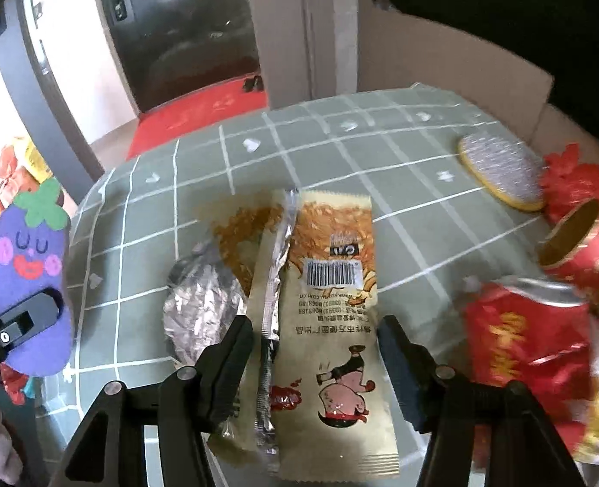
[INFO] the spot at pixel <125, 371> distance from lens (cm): 11.8
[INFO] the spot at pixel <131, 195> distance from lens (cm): 20.7
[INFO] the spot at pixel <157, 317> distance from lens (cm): 14.2
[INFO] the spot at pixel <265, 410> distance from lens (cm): 10.0
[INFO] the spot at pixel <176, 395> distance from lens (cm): 6.1
